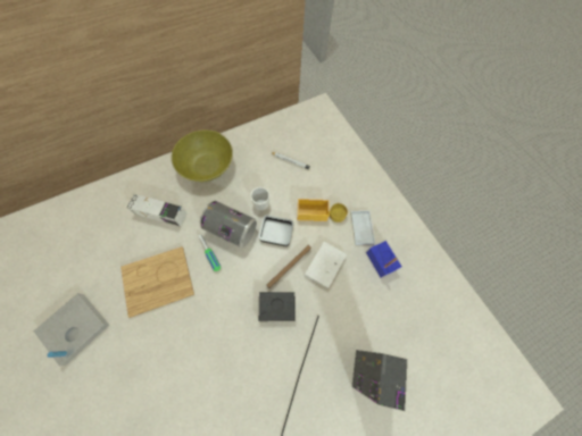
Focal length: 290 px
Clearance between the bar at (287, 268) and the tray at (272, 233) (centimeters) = 3cm
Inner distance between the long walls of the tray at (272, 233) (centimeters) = 6cm
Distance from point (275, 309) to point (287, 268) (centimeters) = 9cm
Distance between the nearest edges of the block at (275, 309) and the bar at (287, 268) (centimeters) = 1cm
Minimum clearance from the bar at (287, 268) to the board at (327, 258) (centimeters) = 2cm
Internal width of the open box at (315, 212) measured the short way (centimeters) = 4cm
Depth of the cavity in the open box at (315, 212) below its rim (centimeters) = 4cm
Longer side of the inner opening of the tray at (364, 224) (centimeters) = 8cm
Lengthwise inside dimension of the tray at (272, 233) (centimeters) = 7cm
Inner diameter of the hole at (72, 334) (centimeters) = 3cm
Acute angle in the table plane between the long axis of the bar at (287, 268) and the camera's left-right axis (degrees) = 44 degrees
